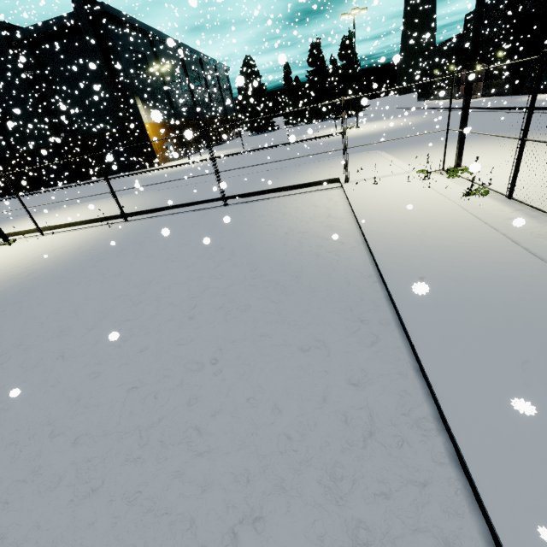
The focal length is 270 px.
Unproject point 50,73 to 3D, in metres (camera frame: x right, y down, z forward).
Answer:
(-25.86, -23.18, 31.77)

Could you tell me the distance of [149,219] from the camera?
1264 cm

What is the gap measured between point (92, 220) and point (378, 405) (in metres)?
16.3

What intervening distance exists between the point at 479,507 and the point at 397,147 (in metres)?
18.7

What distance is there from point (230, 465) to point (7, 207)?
40.4m

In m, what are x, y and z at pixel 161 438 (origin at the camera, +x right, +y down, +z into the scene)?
(-1.33, 1.94, 3.23)

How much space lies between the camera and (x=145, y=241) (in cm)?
986

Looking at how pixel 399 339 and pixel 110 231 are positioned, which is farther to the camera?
pixel 110 231

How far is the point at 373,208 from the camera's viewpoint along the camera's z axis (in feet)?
26.3

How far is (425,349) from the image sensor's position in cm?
342

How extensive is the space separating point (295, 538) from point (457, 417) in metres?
1.85

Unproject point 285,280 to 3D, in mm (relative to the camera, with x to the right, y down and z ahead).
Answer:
(242, 153, 5746)

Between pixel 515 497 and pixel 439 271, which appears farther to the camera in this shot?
pixel 439 271

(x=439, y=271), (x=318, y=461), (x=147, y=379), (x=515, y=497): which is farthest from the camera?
(x=439, y=271)

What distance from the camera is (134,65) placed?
33.2m

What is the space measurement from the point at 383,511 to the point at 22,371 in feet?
19.3

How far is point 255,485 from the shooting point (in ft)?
8.63

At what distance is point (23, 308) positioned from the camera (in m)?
6.97

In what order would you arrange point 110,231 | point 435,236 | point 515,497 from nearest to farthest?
1. point 515,497
2. point 435,236
3. point 110,231

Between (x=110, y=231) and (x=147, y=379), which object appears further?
(x=110, y=231)

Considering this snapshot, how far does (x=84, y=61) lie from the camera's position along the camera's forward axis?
101 ft

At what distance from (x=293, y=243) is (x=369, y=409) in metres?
4.89

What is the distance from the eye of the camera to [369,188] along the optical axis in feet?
32.1
